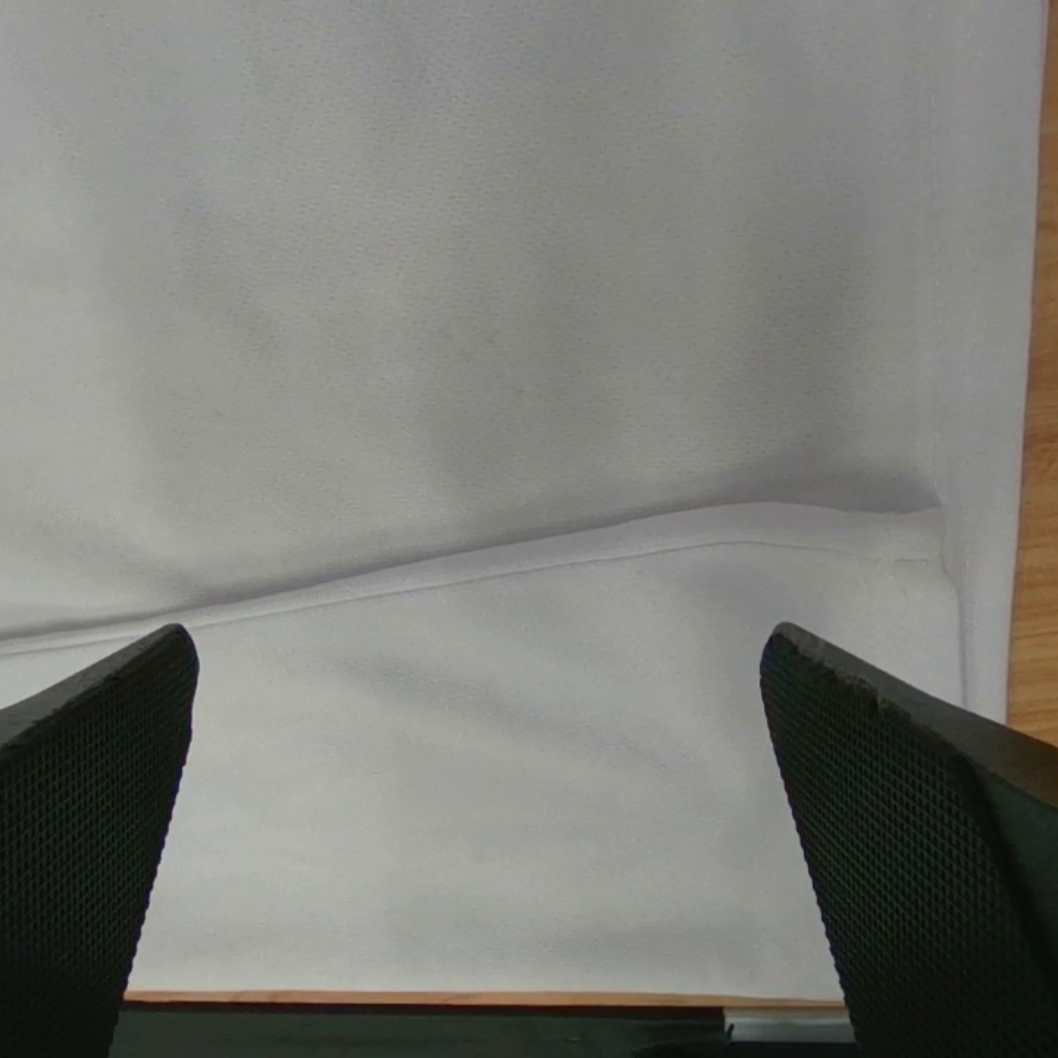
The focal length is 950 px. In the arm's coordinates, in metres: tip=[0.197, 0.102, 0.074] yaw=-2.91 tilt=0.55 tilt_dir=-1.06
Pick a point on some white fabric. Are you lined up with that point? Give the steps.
White fabric: pixel (110, 313)
Spot straight below the gripper: (538, 502)
Gap right in the image ≈ -0.096 m
Gap up in the image ≈ 0.040 m
Image right, in the arm's axes = (cos(yaw), sin(yaw)) = (cos(-2.91), sin(-2.91)) = (-0.973, -0.230)
Image up, in the arm's axes = (-sin(yaw), cos(yaw)) = (0.230, -0.973)
Move = gap right × image right + gap up × image up = -0.096 × (-0.973, -0.230) + 0.040 × (0.230, -0.973) = (0.103, -0.017) m
Target = tip + move = (0.197, 0.102) + (0.103, -0.017) = (0.300, 0.085) m
Length of the move = √(0.103² + (-0.017)²) = 0.104 m
Lined up (within 0.02 m)? 0.104 ≥ 0.02, so no
